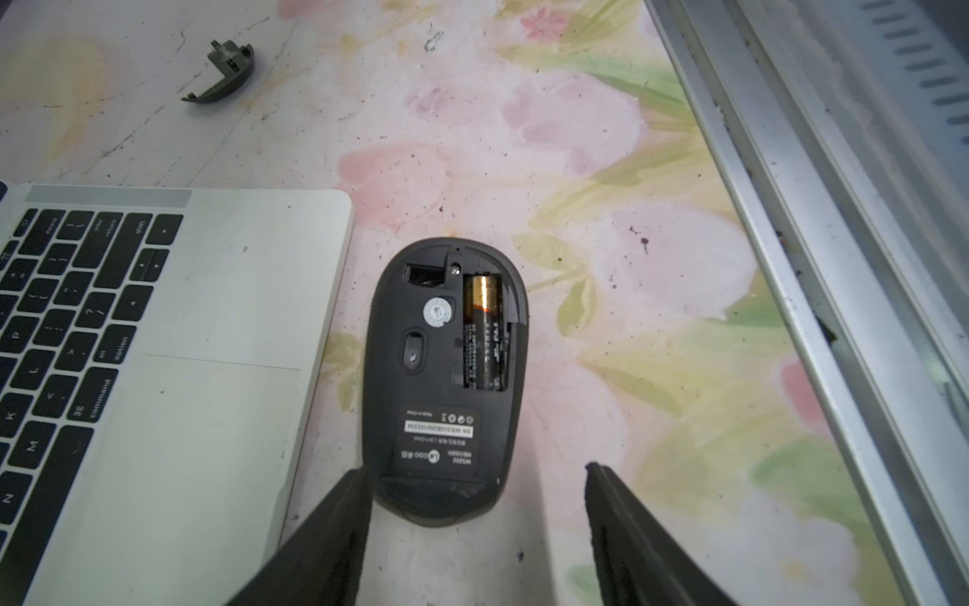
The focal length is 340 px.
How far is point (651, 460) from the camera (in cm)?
12.9
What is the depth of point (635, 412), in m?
0.14
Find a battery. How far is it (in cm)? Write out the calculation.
Location: (482, 287)
Edges: (482, 275), (484, 389)
Size in the image = sqrt((484 - 482)^2 + (389 - 275)^2) = 114 px
True size ≈ 4.0 cm
Depth = focal length * true size / size in the image = 340 * 4.0 / 114 = 11.9 cm
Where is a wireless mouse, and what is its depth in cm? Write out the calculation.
Location: (449, 312)
Edges: (363, 375), (522, 389)
Size in the image = sqrt((522 - 363)^2 + (389 - 375)^2) = 160 px
True size ≈ 5.6 cm
Depth = focal length * true size / size in the image = 340 * 5.6 / 160 = 11.9 cm
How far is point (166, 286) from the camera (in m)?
0.17
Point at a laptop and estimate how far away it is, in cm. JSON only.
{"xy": [169, 293], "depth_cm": 16.4}
